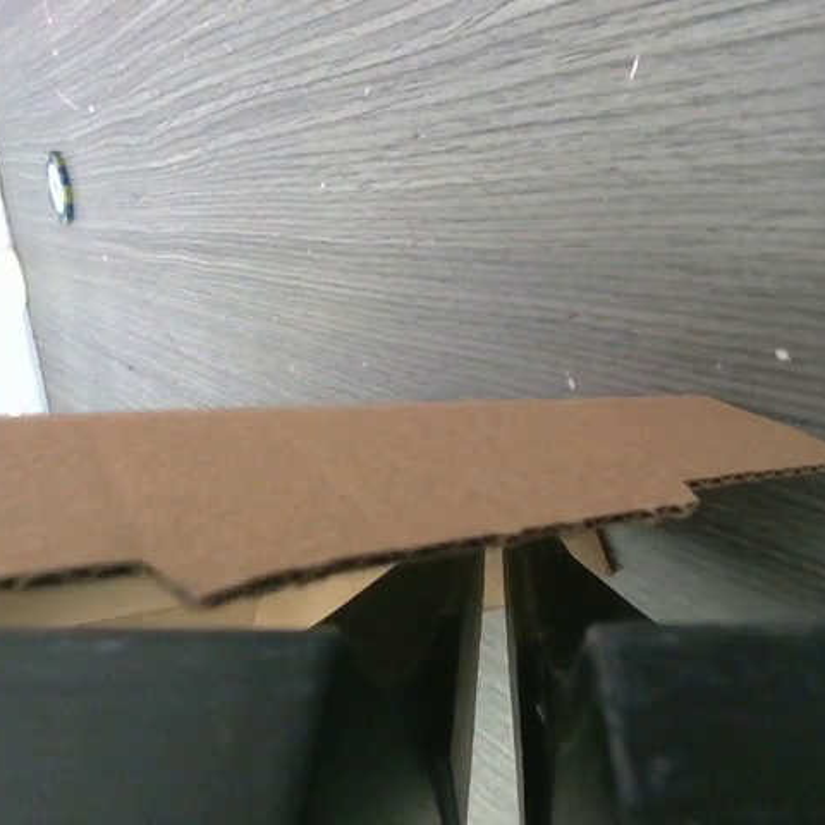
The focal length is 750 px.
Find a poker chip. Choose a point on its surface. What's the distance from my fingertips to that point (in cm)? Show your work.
Where the fingertips would meet: at (489, 512), depth ≈ 14.9 cm
Poker chip: at (61, 189), depth ≈ 41.0 cm
Forward = object depth - fingertip depth = 41.0 - 14.9 = 26.1 cm
Right of the fingertips ≈ -24.4 cm
Down from the fingertips ≈ -14.7 cm
Straight-line distance = sqrt(forward^2 + right^2 + down^2) = sqrt(26.1^2 + (-24.4)^2 + (-14.7)^2) = 38.6 cm
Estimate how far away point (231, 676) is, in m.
0.03
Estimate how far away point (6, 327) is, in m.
0.59
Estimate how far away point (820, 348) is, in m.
0.10
